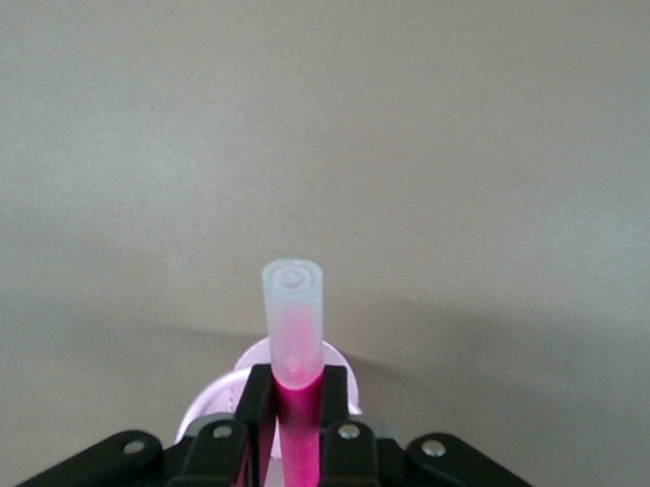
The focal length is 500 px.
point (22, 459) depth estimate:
32.2 centimeters.
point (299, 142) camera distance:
31.9 centimeters.
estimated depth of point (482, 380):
31.8 centimeters.
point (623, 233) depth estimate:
31.6 centimeters.
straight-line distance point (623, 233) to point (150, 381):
31.6 centimeters.
